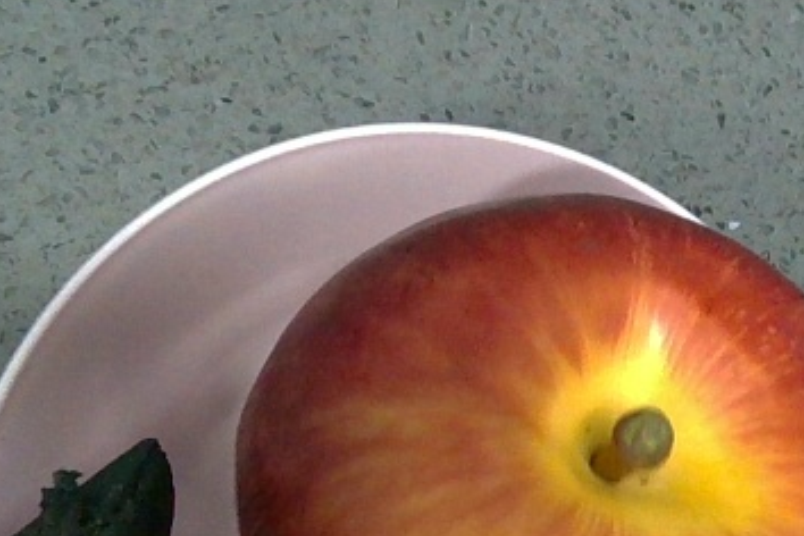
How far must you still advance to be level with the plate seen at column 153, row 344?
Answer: 3 centimeters.
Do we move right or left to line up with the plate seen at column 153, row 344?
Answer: Left.
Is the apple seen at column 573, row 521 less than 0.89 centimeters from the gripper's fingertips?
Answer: No.
